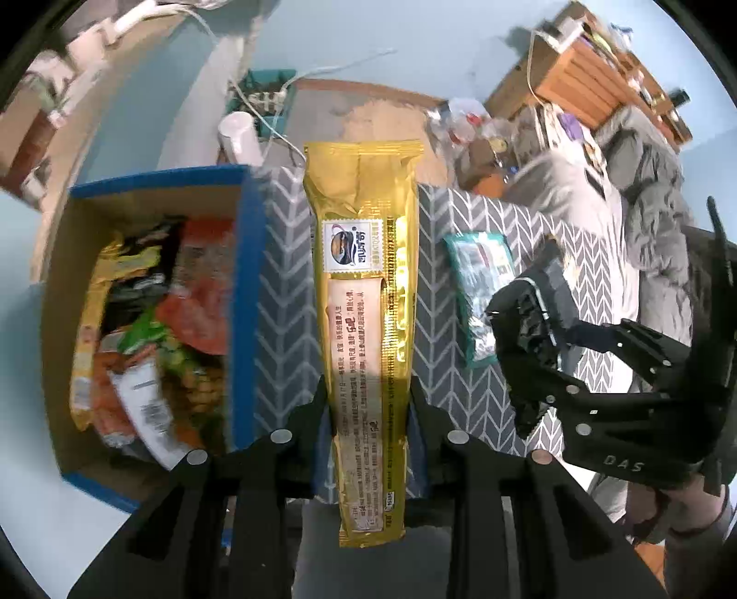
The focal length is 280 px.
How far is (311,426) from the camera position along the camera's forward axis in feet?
0.275

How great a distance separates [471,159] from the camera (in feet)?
3.305

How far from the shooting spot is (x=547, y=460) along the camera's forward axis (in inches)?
2.38

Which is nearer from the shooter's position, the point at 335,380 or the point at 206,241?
the point at 335,380

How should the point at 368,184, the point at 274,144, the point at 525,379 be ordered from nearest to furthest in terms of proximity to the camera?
the point at 368,184 < the point at 525,379 < the point at 274,144

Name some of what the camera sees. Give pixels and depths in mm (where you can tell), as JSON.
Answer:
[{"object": "blue box", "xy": [246, 295]}, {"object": "chevron-patterned table", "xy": [465, 392], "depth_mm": 312}, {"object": "long gold snack packet", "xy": [363, 295], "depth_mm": 88}]

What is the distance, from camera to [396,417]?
3.93 inches

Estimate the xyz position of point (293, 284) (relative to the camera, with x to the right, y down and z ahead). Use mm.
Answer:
(-76, -29, 286)

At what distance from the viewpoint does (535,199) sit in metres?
0.845

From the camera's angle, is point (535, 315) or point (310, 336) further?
point (310, 336)

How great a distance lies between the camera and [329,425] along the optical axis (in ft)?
0.319

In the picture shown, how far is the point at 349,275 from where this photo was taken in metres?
0.086

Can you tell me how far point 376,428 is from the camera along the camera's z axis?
100mm

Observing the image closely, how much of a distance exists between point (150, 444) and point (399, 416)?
0.224m

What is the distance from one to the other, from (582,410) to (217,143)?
4.103 ft

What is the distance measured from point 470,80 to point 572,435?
4.901 ft

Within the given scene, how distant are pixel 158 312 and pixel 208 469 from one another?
208 millimetres

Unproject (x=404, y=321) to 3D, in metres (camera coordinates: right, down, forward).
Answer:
(0.012, 0.003, 0.091)
